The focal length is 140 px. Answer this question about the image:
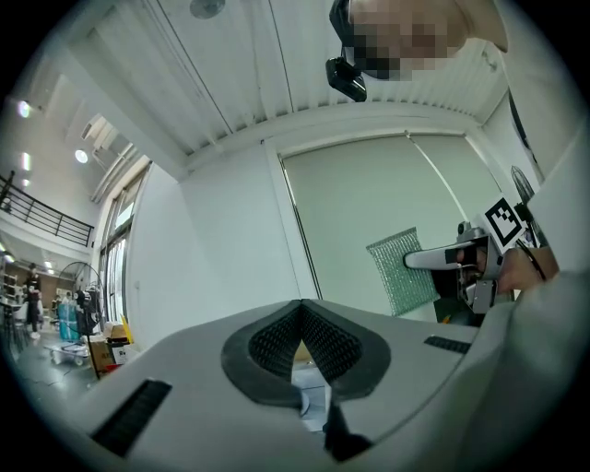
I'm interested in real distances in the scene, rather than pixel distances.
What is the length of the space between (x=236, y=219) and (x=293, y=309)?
111.3 centimetres

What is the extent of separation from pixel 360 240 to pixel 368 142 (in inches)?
47.84

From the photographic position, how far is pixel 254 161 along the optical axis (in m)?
1.260

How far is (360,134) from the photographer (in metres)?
1.267

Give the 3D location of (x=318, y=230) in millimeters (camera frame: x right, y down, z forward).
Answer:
(178, -27, 1163)

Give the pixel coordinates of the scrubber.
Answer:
[404, 272]

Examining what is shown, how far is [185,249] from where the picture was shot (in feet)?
3.429

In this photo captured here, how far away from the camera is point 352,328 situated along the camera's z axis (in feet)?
0.199

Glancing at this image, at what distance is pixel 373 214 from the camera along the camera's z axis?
3.764 feet

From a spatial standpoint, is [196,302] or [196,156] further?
[196,156]

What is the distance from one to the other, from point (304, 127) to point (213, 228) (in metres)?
1.340

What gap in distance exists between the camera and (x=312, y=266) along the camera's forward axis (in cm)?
107.6

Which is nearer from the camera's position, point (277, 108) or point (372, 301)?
point (372, 301)

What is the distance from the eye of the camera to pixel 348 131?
4.124 feet

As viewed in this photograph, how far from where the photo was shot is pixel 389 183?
121.2 centimetres

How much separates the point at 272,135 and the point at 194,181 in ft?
3.251

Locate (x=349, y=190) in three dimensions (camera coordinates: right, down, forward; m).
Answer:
(0.494, -0.404, 1.239)
